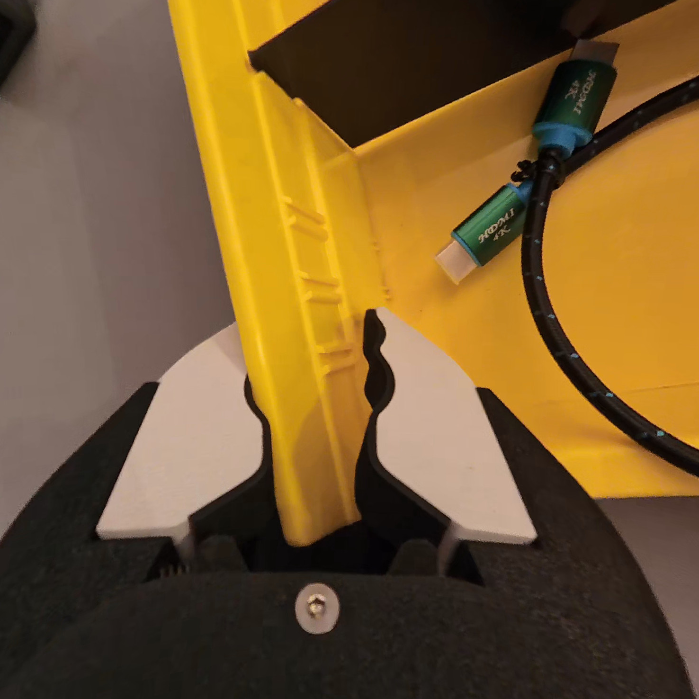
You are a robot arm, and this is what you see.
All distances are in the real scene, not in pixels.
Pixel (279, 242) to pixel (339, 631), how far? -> 3.7 inches
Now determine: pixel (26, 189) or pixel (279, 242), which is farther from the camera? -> pixel (26, 189)
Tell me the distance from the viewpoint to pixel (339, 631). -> 1.9 inches
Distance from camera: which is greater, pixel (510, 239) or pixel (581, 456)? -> pixel (510, 239)
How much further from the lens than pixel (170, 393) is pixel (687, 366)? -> 2.3 inches
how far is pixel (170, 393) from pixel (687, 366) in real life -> 6.8 inches
